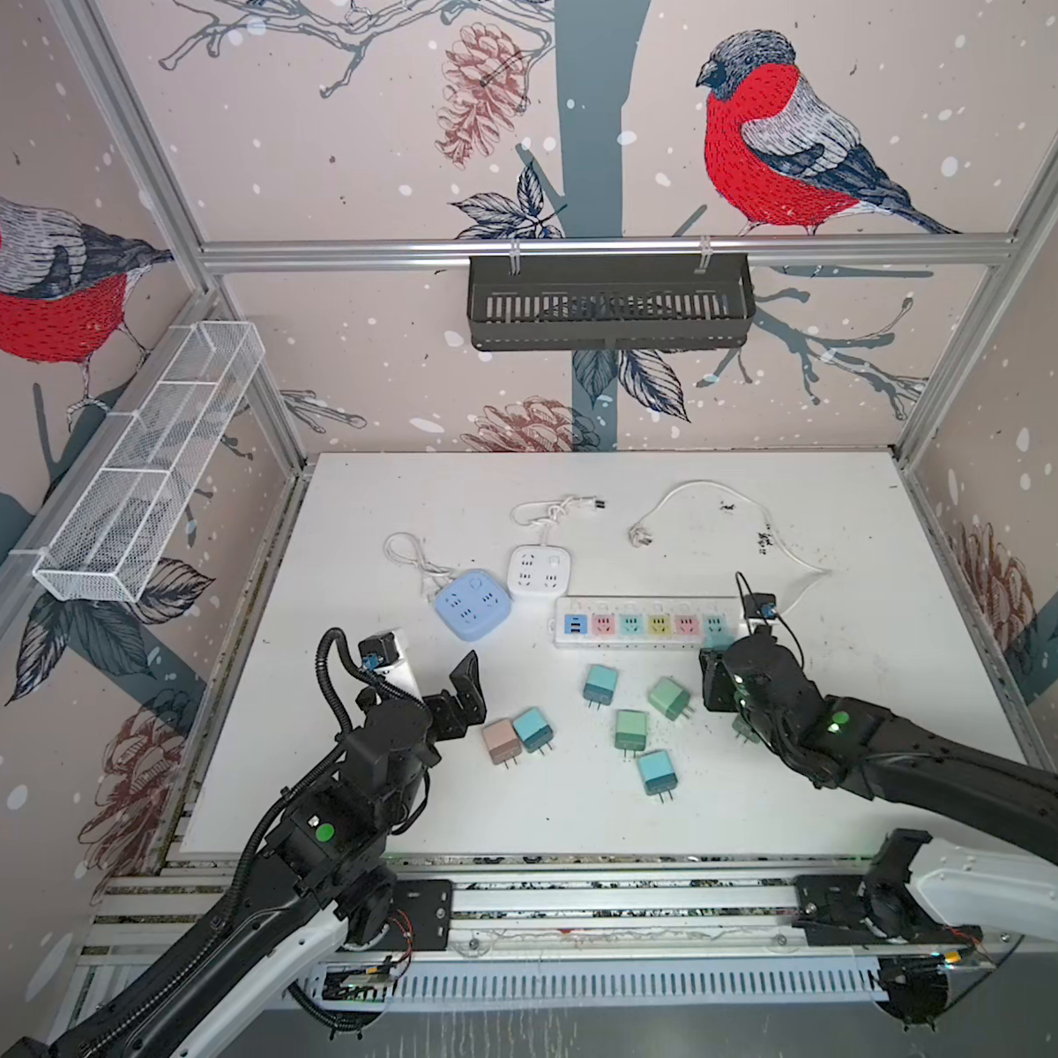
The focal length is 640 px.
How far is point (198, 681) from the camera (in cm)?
97.7
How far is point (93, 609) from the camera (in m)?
0.771
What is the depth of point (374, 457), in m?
1.242
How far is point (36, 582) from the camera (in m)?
0.637
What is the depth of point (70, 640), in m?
0.734
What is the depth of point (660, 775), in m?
0.830
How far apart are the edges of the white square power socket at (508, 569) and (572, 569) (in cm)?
10.4
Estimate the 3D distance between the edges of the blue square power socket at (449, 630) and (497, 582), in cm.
10.4
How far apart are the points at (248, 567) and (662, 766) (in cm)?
78.6
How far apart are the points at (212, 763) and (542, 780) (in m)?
0.449
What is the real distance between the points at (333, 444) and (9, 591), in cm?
68.2
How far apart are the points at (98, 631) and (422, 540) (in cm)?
47.2
